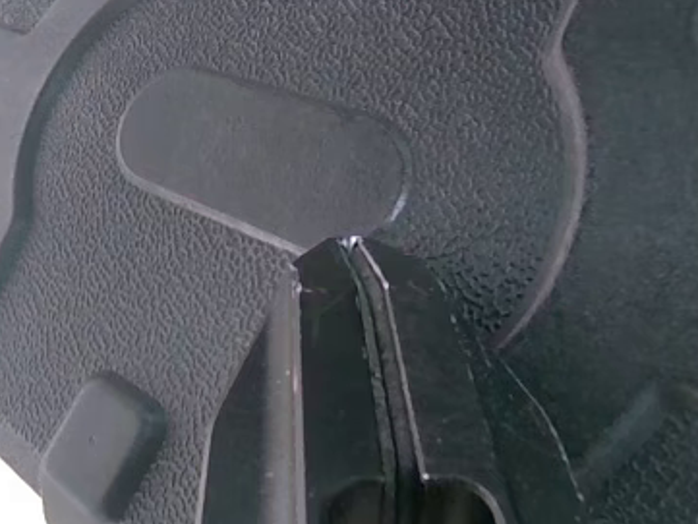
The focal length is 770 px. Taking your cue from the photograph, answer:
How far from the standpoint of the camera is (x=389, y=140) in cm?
11.3

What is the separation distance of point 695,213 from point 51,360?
0.336 feet

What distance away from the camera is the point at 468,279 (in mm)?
100

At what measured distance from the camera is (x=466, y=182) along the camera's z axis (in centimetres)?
10.5

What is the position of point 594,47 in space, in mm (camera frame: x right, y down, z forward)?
(33, -29, 106)

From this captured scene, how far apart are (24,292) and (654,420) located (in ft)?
0.354

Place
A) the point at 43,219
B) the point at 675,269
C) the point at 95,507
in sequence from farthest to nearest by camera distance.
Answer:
the point at 43,219 > the point at 95,507 > the point at 675,269

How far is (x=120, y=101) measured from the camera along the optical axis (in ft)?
0.467

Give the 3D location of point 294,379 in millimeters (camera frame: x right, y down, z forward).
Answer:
(-5, 10, 68)

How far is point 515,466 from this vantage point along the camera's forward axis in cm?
6.4

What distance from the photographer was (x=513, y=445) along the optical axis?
66 millimetres

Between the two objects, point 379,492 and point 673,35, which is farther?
point 673,35

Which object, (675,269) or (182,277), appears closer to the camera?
(675,269)

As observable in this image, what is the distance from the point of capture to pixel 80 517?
119mm

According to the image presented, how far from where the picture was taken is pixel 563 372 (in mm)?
92

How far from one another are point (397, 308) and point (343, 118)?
48 millimetres

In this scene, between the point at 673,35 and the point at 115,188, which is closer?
the point at 673,35

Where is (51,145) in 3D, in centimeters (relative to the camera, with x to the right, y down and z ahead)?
(-6.0, -2.3, 14.8)

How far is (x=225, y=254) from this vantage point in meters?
0.120

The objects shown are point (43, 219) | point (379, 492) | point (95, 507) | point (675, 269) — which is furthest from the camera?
point (43, 219)

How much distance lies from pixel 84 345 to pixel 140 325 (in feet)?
0.040
